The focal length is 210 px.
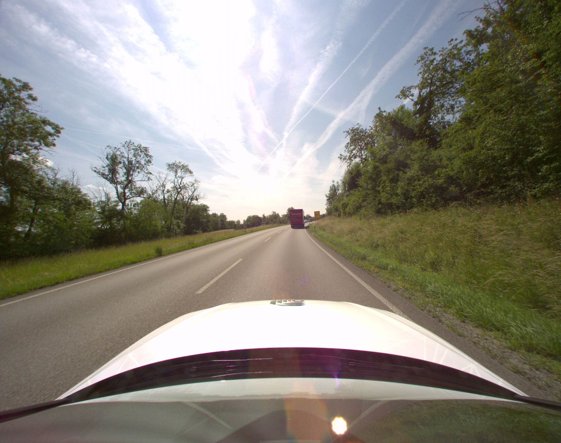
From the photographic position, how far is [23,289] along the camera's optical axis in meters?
5.01

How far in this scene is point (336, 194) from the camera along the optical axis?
40.4 m

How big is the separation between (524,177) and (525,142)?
1.07 metres

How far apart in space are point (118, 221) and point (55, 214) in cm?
754

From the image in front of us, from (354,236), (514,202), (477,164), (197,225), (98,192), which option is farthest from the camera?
(197,225)

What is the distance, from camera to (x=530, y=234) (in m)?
5.06

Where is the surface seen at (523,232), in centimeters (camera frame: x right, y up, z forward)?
(610, -31, 535)

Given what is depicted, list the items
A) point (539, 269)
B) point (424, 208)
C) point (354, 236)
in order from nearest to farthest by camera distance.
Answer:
point (539, 269) → point (424, 208) → point (354, 236)

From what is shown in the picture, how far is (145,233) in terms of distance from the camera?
3940cm

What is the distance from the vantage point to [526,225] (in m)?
5.10

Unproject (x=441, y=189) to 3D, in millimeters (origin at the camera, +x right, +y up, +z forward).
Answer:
(7611, 1480, 10180)

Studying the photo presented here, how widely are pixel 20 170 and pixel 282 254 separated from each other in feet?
89.4

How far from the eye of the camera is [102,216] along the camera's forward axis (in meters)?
34.3

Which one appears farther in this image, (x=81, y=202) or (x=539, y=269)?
(x=81, y=202)

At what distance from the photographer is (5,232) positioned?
72.4ft

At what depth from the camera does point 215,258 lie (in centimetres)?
902

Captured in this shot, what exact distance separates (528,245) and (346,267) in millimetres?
4213

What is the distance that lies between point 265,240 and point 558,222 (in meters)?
14.7

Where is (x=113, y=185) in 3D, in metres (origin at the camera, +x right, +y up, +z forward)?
(-32.55, 6.56, 40.09)

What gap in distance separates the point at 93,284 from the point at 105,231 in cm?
4024

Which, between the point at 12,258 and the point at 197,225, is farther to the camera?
the point at 197,225

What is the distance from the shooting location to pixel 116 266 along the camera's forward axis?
25.3 ft
